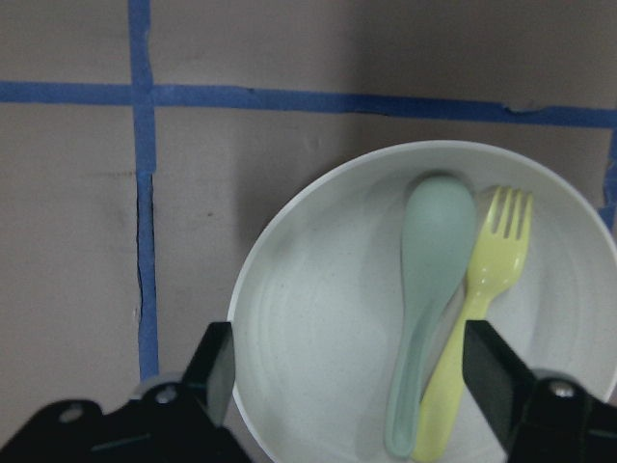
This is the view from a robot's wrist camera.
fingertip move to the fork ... 7.4cm right, 0.9cm up, 6.4cm forward
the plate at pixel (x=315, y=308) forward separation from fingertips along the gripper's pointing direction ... 7.9cm
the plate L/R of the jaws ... left
